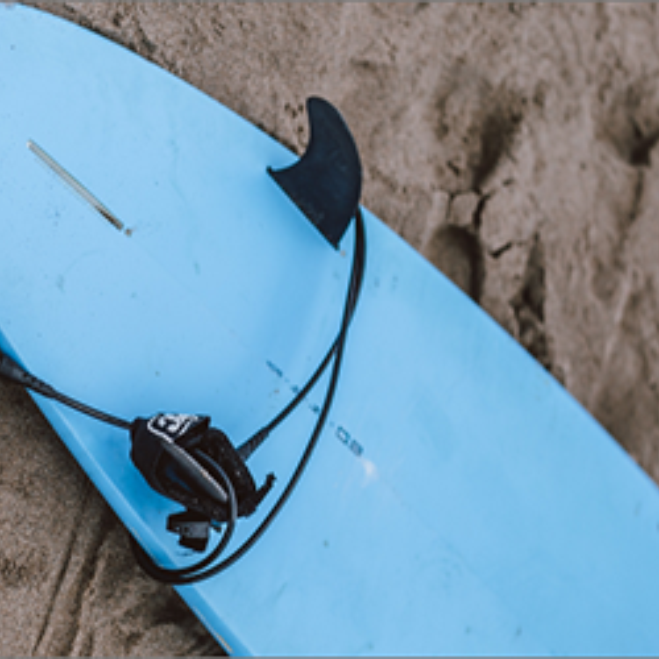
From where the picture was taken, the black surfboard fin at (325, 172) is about 100.0 cm away.
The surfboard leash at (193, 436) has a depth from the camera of 85.1 cm.
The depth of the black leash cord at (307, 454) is 96.9 cm.
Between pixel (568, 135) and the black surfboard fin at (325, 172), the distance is 46.6 cm.
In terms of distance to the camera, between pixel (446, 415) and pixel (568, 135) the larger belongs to pixel (568, 135).
